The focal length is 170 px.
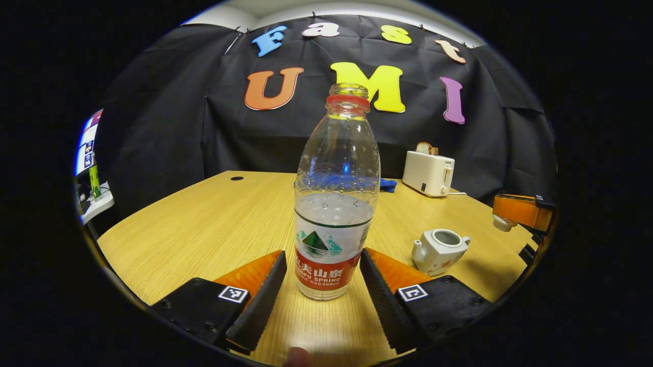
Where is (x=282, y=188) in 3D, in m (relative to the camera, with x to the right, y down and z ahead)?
(-0.129, 0.006, 0.475)

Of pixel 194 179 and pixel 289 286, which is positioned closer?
pixel 289 286

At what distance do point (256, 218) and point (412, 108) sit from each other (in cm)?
75.9

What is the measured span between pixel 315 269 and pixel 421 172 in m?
0.525

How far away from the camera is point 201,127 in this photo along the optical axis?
63.0 centimetres

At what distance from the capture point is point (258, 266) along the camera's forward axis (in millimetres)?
108

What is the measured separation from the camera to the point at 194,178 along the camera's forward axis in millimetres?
653

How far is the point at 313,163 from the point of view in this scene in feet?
0.323

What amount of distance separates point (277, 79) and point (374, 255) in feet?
2.724

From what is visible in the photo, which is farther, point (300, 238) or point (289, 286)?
point (289, 286)

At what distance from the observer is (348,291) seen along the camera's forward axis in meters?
0.147

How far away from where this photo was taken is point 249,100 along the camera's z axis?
60.9cm

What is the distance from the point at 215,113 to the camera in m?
0.619

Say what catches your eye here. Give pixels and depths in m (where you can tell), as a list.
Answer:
- uncapped water bottle (334, 204)
- wooden table (204, 224): 0.237 m
- white teapot lid (502, 223)

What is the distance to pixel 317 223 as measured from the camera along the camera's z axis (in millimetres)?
102

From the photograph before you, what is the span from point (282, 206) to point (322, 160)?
0.282m

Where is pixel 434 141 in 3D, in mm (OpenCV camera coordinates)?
(512, -244, 615)

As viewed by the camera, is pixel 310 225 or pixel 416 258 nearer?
pixel 310 225
